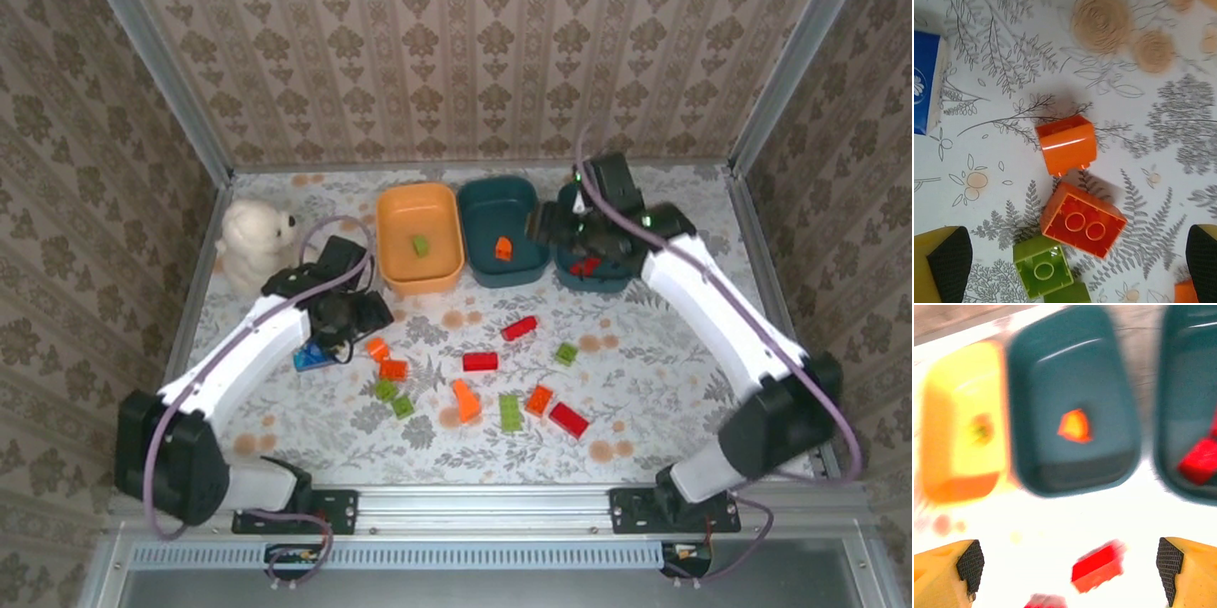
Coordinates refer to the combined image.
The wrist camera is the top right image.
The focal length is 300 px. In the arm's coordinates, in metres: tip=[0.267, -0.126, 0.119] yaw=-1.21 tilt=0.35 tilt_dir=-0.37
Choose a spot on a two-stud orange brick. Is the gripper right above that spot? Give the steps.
Two-stud orange brick: pixel (1082, 219)
Spot straight below the gripper: (1043, 164)
Gap right in the picture ≈ 0.024 m
Gap up in the picture ≈ -0.040 m
Picture right, in the arm's axes = (cos(yaw), sin(yaw)) = (cos(-1.21), sin(-1.21)) = (0.353, -0.936)
Picture up, in the arm's axes = (-sin(yaw), cos(yaw)) = (0.936, 0.353)
Move = gap right × picture right + gap up × picture up = 0.024 × (0.353, -0.936) + (-0.040) × (0.936, 0.353) = (-0.029, -0.037) m
Target = tip + move = (0.267, -0.126) + (-0.029, -0.037) = (0.238, -0.163) m
Length of the move = √((-0.029)² + (-0.037)²) = 0.047 m
Lined up (within 0.02 m)? 0.047 ≥ 0.02, so no
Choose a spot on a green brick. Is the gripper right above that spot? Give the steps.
Green brick: pixel (1043, 270)
Spot straight below the gripper: (1043, 164)
Gap right in the picture ≈ -0.002 m
Gap up in the picture ≈ -0.074 m
Picture right, in the arm's axes = (cos(yaw), sin(yaw)) = (cos(-1.21), sin(-1.21)) = (0.353, -0.936)
Picture up, in the arm's axes = (-sin(yaw), cos(yaw)) = (0.936, 0.353)
Move = gap right × picture right + gap up × picture up = -0.002 × (0.353, -0.936) + (-0.074) × (0.936, 0.353) = (-0.070, -0.024) m
Target = tip + move = (0.267, -0.126) + (-0.070, -0.024) = (0.197, -0.150) m
Length of the move = √((-0.070)² + (-0.024)²) = 0.074 m
Lined up (within 0.02 m)? 0.074 ≥ 0.02, so no
